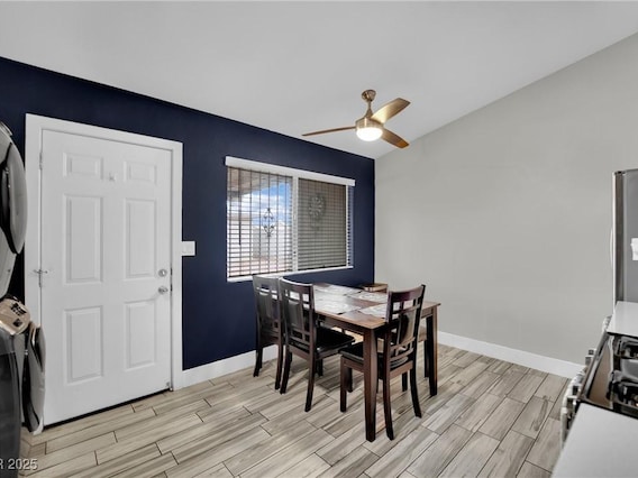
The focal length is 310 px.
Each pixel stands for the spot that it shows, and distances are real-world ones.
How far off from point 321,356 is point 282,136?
91.5 inches

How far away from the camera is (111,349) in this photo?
2.43 metres

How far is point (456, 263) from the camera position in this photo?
3552 millimetres

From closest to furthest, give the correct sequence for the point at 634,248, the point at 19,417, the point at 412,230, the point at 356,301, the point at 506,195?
the point at 19,417, the point at 634,248, the point at 356,301, the point at 506,195, the point at 412,230

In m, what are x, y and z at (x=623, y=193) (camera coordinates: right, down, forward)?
(1.74, -0.26, 1.69)

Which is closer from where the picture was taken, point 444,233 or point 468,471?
point 468,471

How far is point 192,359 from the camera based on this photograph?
2.81 meters

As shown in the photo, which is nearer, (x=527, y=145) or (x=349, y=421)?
(x=349, y=421)

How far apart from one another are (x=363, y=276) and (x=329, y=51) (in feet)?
9.53

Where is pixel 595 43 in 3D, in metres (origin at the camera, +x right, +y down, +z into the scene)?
(2.30, -1.63, 2.47)

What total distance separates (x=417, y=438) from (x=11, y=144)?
262 cm

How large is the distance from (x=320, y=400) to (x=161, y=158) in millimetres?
2360

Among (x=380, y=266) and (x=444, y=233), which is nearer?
(x=444, y=233)

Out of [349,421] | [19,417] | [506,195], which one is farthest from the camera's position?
[506,195]

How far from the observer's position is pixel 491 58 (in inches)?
99.5

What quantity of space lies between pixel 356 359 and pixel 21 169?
205 centimetres

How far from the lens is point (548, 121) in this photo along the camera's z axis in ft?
9.41

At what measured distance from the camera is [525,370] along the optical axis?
2928mm

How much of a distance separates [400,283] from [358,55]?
9.23ft

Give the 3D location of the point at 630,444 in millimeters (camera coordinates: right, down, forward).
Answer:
(603, 398, 572)

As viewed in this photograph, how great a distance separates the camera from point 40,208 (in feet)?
7.04

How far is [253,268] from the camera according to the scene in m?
3.29

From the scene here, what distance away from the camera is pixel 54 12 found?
176cm
